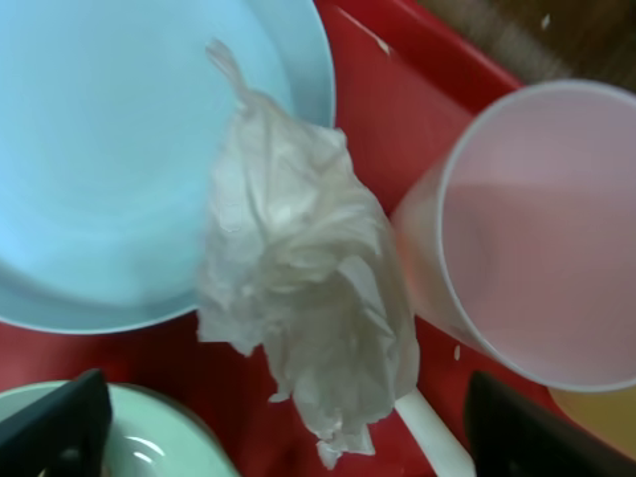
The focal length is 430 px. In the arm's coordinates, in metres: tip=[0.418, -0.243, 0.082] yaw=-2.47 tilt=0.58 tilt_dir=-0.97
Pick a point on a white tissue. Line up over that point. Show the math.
White tissue: at (304, 296)
Where the gripper would land: (283, 366)
Gap right in the image: about 0.005 m
Gap up in the image: about 0.021 m
Image right, in the arm's axes = (cos(yaw), sin(yaw)) = (cos(-2.47), sin(-2.47)) = (-0.783, -0.622)
Image up, in the arm's axes = (-sin(yaw), cos(yaw)) = (0.622, -0.783)
Move = gap right * image right + gap up * image up = 0.005 * (-0.783, -0.622) + 0.021 * (0.622, -0.783) = (0.009, -0.020) m
Target = tip + move = (0.418, -0.243) + (0.009, -0.020) = (0.427, -0.263) m
Distance to move = sqrt(0.009^2 + (-0.020)^2) = 0.022 m
Lined up to begin with (within 0.02 m)? 0.022 >= 0.02, so no
